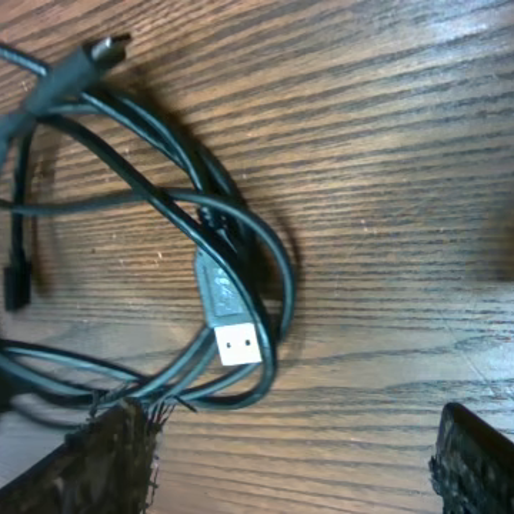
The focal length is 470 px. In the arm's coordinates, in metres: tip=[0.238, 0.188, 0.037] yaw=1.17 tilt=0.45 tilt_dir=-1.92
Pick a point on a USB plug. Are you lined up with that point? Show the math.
USB plug: pixel (227, 319)
Going straight down, the gripper lands at: (374, 309)
Gap right in the image ≈ -0.042 m
Gap up in the image ≈ -0.008 m
Image right, in the arm's axes = (cos(yaw), sin(yaw)) = (cos(1.17), sin(1.17)) = (0.390, 0.921)
Image up, in the arm's axes = (-sin(yaw), cos(yaw)) = (-0.921, 0.390)
Move = gap right × image right + gap up × image up = -0.042 × (0.390, 0.921) + (-0.008) × (-0.921, 0.390) = (-0.009, -0.042) m
New position = tip + move = (0.238, 0.188) + (-0.009, -0.042) = (0.229, 0.146) m
Distance to move = √((-0.009)² + (-0.042)²) = 0.043 m
Lined up (within 0.02 m)? 0.043 ≥ 0.02, so no
